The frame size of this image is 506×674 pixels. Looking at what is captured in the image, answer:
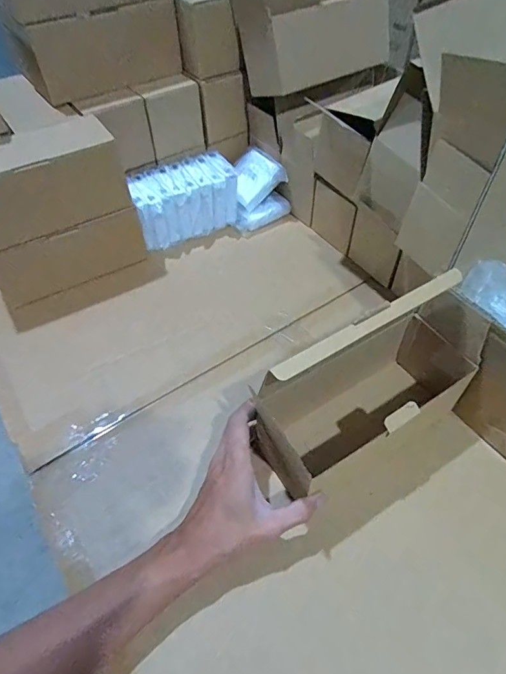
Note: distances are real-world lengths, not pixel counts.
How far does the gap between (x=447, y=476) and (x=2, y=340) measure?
0.593m

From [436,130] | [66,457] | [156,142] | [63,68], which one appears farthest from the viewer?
[156,142]

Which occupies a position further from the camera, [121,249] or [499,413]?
[121,249]

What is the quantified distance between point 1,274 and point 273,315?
0.383 meters

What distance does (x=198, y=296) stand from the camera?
0.647 metres

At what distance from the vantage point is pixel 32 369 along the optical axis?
1.801ft

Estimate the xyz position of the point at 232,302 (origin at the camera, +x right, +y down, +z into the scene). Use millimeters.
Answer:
(-30, -52, 633)

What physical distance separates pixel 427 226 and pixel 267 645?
1.536 ft

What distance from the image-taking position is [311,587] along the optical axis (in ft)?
1.302

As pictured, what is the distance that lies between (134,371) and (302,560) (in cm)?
30.2

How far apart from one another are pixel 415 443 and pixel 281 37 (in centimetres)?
56.9

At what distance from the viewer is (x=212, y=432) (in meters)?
0.495

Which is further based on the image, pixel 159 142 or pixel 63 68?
pixel 159 142

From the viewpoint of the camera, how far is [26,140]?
53.6 centimetres

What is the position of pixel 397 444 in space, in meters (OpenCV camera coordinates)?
(0.164, 0.122, 0.480)

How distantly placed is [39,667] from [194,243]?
0.579 m

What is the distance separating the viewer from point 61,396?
0.523 m

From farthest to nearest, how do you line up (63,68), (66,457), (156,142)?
(156,142) → (63,68) → (66,457)

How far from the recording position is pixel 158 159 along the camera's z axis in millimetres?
702

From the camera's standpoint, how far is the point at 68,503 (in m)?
0.444

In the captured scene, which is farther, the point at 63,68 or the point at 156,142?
the point at 156,142

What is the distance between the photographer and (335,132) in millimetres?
592

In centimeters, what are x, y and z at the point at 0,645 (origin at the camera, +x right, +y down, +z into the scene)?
(-18.9, 23.1, 31.6)
